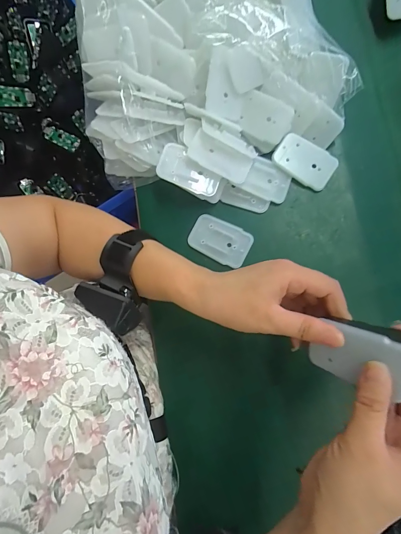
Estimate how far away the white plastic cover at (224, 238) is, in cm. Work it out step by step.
Opposite edges: (192, 227), (247, 254)
Physical size ≈ 7.2 cm
Apparent size = √((247 − 192)² + (254 − 227)²) = 61 px
Focal length ≈ 300 px
Distance = focal length × physical size ÷ apparent size = 300 × 7.2 ÷ 61 = 35.4 cm
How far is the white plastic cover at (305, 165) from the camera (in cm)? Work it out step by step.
Opposite edges: (278, 145), (330, 179)
Physical size ≈ 7.0 cm
Apparent size = √((330 − 278)² + (179 − 145)²) = 62 px
Distance = focal length × physical size ÷ apparent size = 300 × 7.0 ÷ 62 = 33.9 cm
